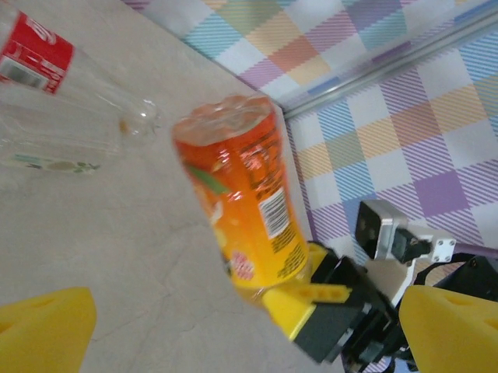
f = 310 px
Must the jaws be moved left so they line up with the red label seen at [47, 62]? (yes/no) Yes.
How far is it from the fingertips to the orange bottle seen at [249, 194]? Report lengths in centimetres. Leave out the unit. 8.5
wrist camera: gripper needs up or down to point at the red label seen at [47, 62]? up
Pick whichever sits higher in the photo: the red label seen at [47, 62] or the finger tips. The red label seen at [47, 62].
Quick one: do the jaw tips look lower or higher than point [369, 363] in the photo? Higher.
